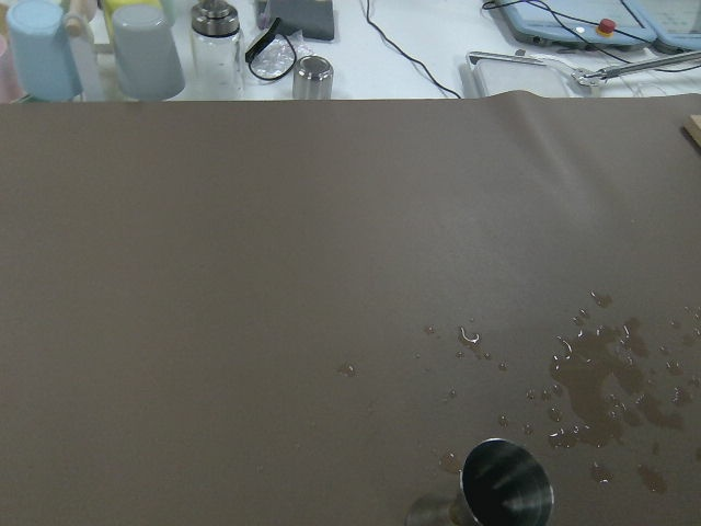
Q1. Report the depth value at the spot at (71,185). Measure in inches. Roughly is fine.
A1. 18 inches.

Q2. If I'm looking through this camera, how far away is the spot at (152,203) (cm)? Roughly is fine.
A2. 46 centimeters.

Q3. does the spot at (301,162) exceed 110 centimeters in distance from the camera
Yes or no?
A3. No.

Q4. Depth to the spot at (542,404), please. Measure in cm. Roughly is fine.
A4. 40 centimeters.

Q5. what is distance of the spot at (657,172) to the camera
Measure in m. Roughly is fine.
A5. 0.60 meters.

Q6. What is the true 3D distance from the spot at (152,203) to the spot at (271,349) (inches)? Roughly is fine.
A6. 7 inches.

